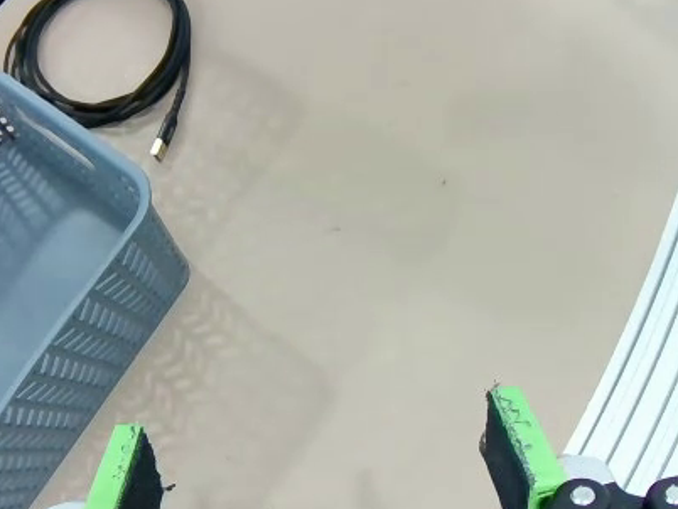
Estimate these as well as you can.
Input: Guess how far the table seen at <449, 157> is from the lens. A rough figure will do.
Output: 0.43m
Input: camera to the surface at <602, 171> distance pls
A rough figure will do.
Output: 0.42m
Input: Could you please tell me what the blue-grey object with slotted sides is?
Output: A plastic basket
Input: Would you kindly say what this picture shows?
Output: It shows a gripper's view of a beige surface with a plastic basket, a coiled black cable and a white ridged object at the edge.
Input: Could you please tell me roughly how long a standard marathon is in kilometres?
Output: About 42 kilometres
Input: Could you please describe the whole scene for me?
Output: A plain beige surface fills most of the view, with a blue-grey plastic basket on the left and a coiled black cable above it. A white ridged object sits at the right edge. Two gripper fingers with bright green parts and dark pads reach in from the bottom.
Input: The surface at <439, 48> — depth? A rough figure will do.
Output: 0.46m
